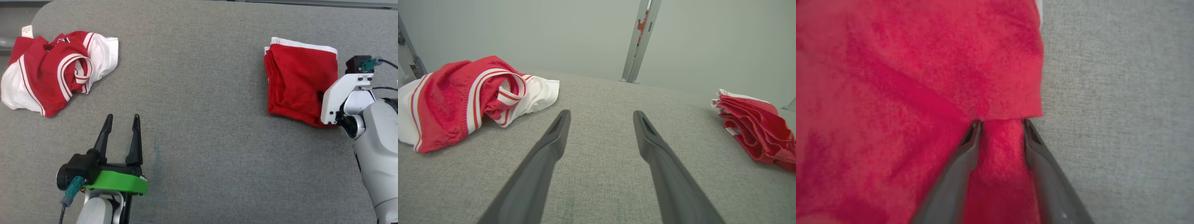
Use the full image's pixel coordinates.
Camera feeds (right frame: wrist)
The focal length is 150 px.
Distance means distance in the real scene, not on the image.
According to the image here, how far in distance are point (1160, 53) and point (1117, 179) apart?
0.304 feet

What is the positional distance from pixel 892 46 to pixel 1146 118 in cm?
17.4

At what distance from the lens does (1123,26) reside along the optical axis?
10.5 centimetres

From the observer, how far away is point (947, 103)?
0.339ft

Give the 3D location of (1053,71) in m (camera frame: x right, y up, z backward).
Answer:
(0.038, 0.026, -0.100)

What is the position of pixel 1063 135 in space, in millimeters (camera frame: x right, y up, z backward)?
(42, -15, -94)

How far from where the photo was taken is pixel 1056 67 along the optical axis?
3.97 inches

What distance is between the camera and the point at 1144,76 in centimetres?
9.9

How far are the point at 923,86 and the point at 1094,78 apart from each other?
114 millimetres

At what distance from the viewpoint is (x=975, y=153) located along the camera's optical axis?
8.5cm

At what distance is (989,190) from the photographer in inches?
3.53

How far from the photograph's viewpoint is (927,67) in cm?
10.5

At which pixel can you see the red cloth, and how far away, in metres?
[920, 77], 0.104 metres

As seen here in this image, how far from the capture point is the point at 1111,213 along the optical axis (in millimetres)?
87

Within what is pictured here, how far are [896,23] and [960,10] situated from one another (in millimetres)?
46
